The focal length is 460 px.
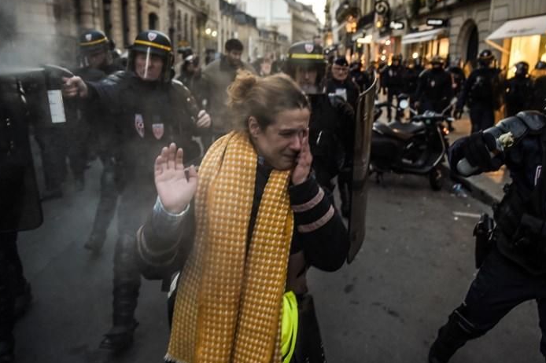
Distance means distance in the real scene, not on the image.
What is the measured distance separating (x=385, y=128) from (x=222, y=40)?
51.6 meters

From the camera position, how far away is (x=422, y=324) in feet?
10.4

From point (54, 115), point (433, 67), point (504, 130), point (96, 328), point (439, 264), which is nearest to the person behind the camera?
point (504, 130)

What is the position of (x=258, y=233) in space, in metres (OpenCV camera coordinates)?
(-0.05, 0.17, 1.52)

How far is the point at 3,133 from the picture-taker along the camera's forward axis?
2.23 metres

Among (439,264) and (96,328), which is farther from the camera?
(439,264)

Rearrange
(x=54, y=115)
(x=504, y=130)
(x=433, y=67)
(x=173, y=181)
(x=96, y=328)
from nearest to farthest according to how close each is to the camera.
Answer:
1. (x=173, y=181)
2. (x=504, y=130)
3. (x=54, y=115)
4. (x=96, y=328)
5. (x=433, y=67)

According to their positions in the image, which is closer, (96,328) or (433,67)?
(96,328)

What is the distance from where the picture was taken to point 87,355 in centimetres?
277

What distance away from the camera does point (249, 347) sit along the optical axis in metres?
1.52

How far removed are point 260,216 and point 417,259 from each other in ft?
10.2

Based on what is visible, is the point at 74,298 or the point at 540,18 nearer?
the point at 74,298

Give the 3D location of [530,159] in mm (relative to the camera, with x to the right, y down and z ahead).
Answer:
(1088, -91, 1948)

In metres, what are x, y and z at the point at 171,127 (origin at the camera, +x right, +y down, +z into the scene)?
(-0.69, -0.37, 3.18)

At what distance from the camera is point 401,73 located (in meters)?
14.0

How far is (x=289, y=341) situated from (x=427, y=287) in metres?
2.43

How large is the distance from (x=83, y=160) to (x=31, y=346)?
388 centimetres

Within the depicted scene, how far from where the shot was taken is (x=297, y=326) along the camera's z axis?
1697 millimetres

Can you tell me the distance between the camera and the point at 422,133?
269 inches

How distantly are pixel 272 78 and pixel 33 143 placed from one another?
7.89 m

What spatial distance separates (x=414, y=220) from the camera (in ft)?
17.6

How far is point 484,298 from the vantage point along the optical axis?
2.18m

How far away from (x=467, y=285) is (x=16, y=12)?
169 inches
